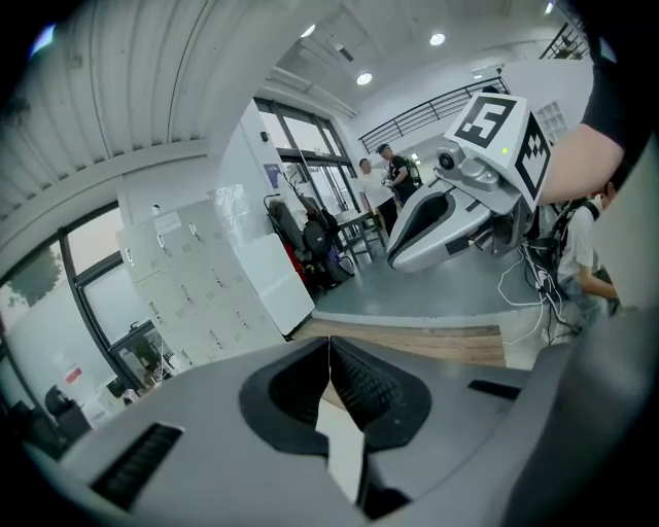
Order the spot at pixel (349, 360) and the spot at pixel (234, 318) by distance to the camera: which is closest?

The spot at pixel (349, 360)

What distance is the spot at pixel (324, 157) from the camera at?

3.85 meters

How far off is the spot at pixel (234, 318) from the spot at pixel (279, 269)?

0.70 meters

